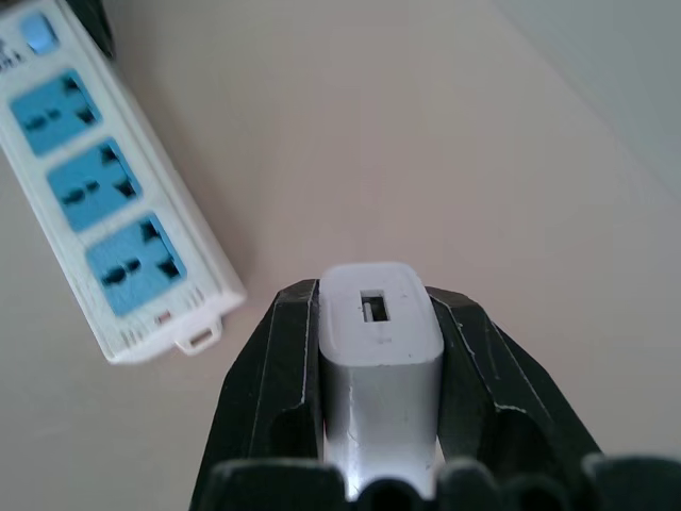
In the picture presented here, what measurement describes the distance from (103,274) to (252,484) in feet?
0.506

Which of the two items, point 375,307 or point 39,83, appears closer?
point 375,307

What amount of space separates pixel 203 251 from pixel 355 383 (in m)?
0.123

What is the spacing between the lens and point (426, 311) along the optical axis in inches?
3.10

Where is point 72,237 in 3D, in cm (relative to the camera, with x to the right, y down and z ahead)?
(-11.2, -0.7, 17.8)

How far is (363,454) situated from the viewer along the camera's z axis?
7.7cm

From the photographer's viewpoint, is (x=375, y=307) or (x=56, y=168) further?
(x=56, y=168)

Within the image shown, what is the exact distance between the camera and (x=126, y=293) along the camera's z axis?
17.2 cm

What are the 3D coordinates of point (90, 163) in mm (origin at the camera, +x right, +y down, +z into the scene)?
(-109, -41, 186)

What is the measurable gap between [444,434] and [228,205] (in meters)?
0.161

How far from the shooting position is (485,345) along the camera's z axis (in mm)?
69

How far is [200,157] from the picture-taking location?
0.702 ft

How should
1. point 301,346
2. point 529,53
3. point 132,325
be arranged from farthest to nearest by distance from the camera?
point 529,53
point 132,325
point 301,346

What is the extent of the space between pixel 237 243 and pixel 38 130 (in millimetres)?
103

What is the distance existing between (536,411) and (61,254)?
0.187m

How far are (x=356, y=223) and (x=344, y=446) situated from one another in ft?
0.483

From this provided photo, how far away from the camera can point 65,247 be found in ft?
0.580

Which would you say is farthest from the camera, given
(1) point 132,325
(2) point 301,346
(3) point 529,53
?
(3) point 529,53

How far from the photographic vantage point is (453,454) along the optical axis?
71mm

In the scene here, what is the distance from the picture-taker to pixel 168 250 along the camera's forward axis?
0.577 feet

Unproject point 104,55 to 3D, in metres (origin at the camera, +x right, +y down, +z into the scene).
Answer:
(-0.113, -0.098, 0.205)

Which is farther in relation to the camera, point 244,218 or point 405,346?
point 244,218

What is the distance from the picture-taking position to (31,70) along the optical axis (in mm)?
197
